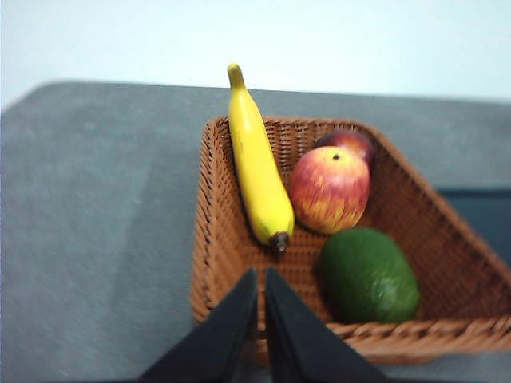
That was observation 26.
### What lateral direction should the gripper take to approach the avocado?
right

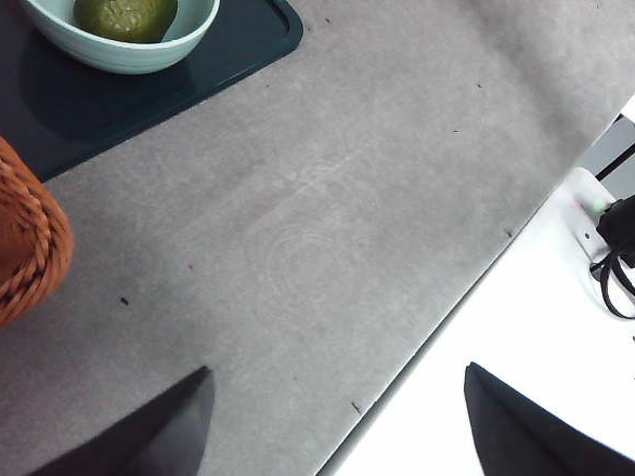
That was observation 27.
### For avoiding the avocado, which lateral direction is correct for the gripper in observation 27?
right

